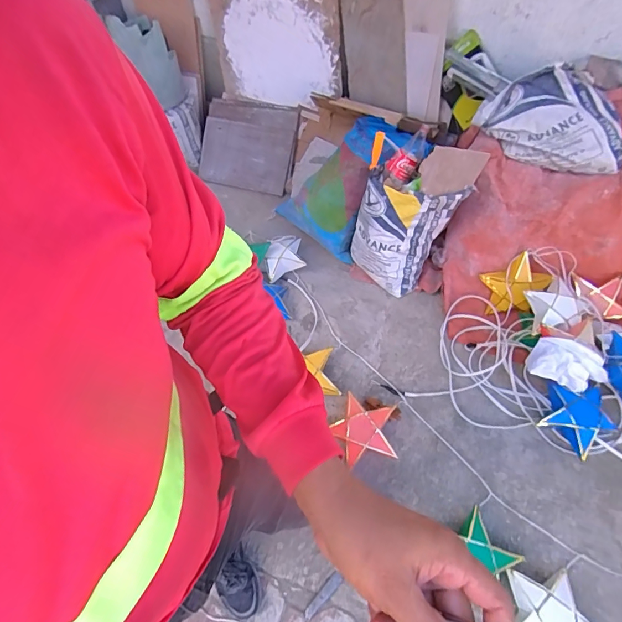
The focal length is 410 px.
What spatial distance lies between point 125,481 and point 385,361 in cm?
140.2

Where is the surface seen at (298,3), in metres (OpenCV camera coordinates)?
(-0.052, -1.280, 1.702)

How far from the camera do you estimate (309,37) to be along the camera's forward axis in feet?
5.867

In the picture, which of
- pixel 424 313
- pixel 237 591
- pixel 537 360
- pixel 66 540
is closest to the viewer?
pixel 66 540

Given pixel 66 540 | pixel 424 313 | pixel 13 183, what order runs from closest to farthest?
1. pixel 13 183
2. pixel 66 540
3. pixel 424 313

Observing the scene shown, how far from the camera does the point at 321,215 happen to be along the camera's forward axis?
1761 mm

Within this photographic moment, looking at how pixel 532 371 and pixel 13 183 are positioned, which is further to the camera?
pixel 532 371

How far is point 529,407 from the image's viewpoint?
1.480m

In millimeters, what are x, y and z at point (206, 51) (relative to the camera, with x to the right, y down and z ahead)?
(-508, -1265, 1993)

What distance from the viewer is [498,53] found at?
1.829m

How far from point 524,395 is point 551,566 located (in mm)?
532

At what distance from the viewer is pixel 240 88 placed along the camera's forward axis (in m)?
2.046

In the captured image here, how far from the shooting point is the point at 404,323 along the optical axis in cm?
168.4

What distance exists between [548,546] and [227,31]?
7.757 ft

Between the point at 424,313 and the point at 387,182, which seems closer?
the point at 387,182

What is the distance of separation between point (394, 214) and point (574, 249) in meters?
0.702

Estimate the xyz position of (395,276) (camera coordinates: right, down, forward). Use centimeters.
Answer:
(34.9, -14.2, 168.1)

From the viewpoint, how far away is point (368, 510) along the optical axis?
266 mm

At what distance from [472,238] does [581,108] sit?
0.551 meters

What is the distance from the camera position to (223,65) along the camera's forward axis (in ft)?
6.579

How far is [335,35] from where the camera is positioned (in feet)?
5.735

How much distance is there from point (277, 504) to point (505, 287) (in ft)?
3.763
